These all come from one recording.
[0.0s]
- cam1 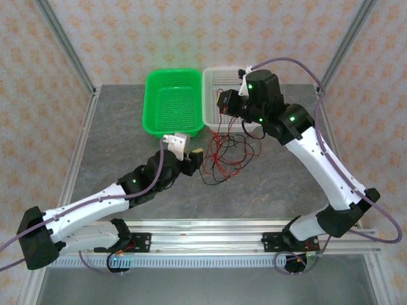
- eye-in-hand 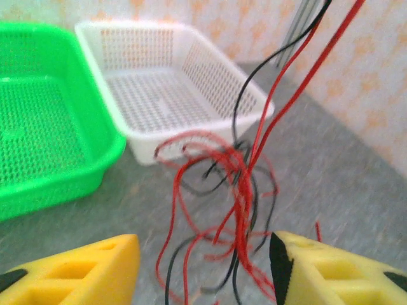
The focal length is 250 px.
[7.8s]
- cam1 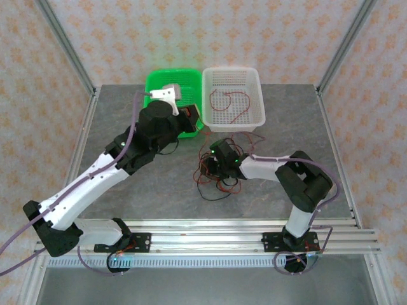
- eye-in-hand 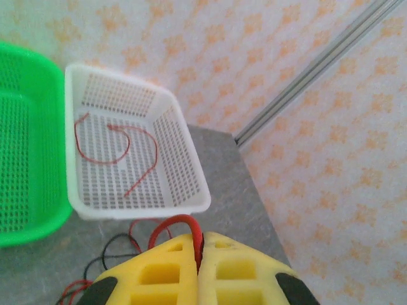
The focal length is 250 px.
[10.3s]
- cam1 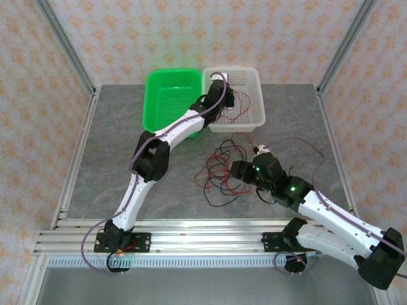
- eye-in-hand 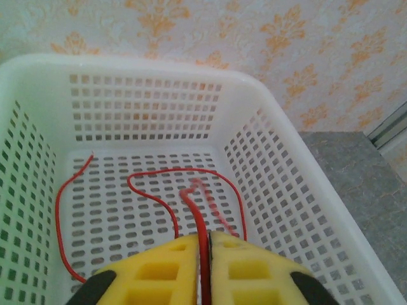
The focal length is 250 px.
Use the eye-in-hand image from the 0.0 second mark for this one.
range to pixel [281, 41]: 78.7 centimeters.
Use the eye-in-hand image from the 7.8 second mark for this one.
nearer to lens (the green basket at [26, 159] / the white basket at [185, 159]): The green basket.
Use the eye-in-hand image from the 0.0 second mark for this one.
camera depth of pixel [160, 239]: 33.3 centimeters.
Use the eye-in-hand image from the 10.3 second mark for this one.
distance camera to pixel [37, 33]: 21.8 centimeters.
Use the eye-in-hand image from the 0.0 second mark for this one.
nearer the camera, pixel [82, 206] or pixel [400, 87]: Pixel [82, 206].
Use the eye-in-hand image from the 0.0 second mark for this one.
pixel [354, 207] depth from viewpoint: 45.2 centimeters.
